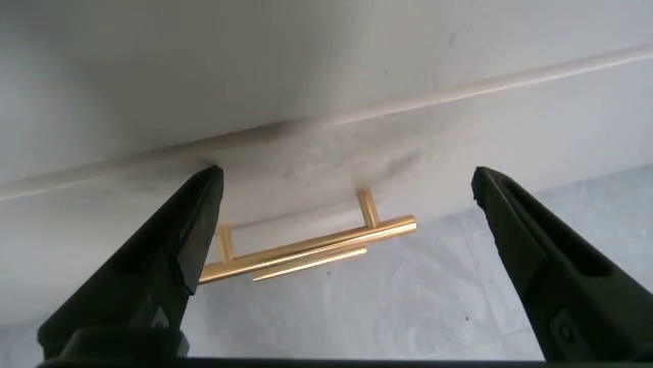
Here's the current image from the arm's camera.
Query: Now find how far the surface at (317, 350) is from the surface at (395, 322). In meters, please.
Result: 0.151 metres
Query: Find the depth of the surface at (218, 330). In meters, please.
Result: 0.615 metres
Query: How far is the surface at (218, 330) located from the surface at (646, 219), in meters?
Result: 0.860 metres
